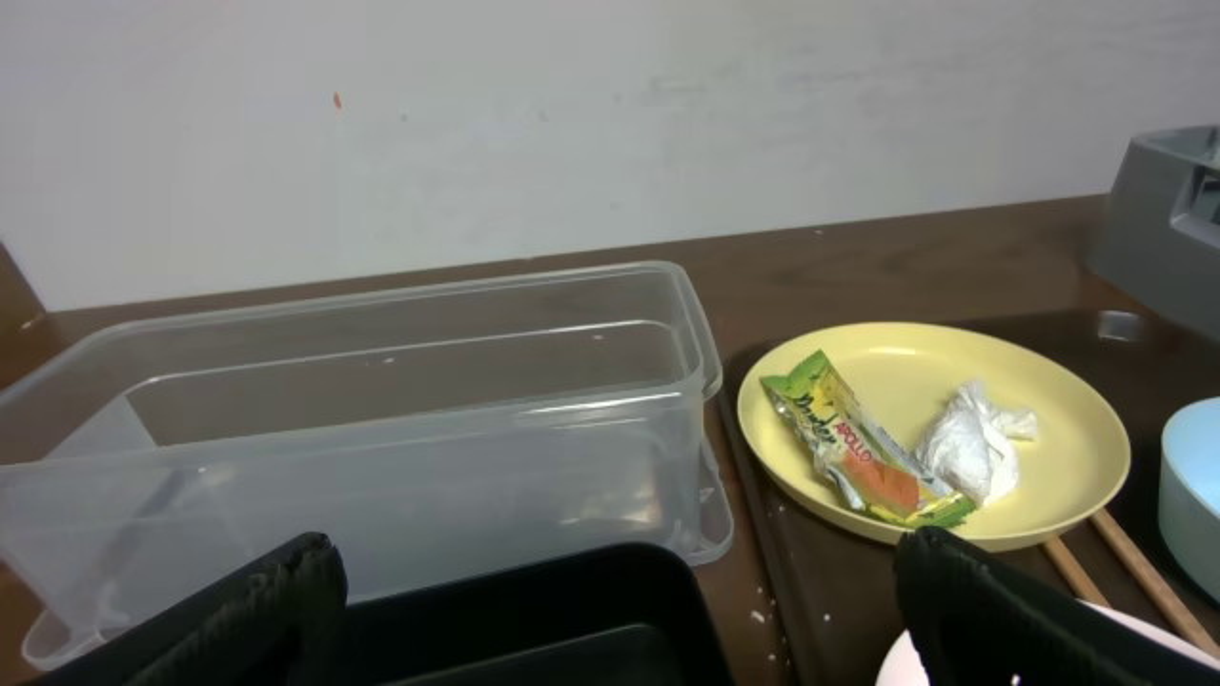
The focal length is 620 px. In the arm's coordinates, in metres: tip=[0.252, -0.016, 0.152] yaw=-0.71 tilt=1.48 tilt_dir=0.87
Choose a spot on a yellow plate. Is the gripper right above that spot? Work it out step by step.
Yellow plate: at (904, 363)
Spot straight below the gripper: below the image
Offset right in the image ≈ 0.172 m
Offset up in the image ≈ 0.264 m
Image right, in the arm's axes = (cos(yaw), sin(yaw)) = (cos(-0.71), sin(-0.71)) = (0.758, -0.652)
Image up, in the arm's axes = (-sin(yaw), cos(yaw)) = (0.652, 0.758)
Move = offset right * image right + offset up * image up = 0.172 * (0.758, -0.652) + 0.264 * (0.652, 0.758) = (0.303, 0.088) m
Goal = tip + move = (0.252, -0.016) + (0.303, 0.088) = (0.555, 0.072) m
Distance to move = sqrt(0.303^2 + 0.088^2) = 0.316 m
Lined up (within 0.02 m)? 0.316 >= 0.02, so no
